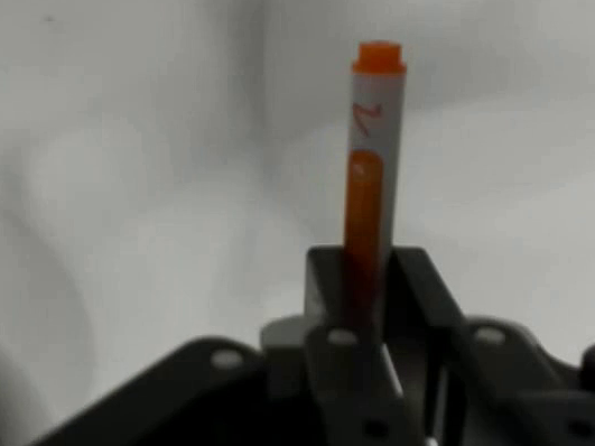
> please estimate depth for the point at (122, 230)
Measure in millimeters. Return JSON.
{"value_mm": 284}
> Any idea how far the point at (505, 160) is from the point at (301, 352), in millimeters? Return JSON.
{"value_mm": 166}
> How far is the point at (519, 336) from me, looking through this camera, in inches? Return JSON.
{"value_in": 5.2}
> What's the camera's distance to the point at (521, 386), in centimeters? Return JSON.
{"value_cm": 11.8}
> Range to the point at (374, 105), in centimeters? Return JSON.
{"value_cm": 15.6}
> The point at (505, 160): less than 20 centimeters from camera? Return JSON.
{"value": false}
